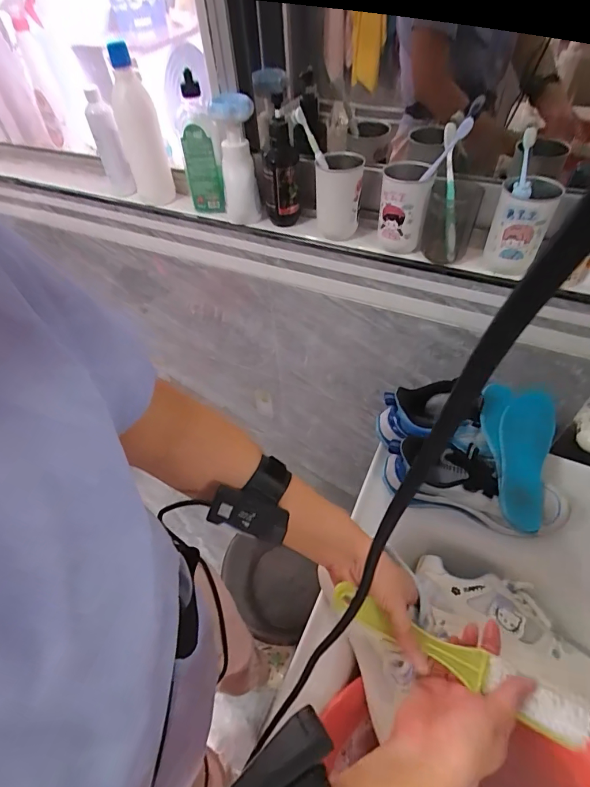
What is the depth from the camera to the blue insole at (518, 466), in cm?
54.5
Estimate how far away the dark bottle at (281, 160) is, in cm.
71.8
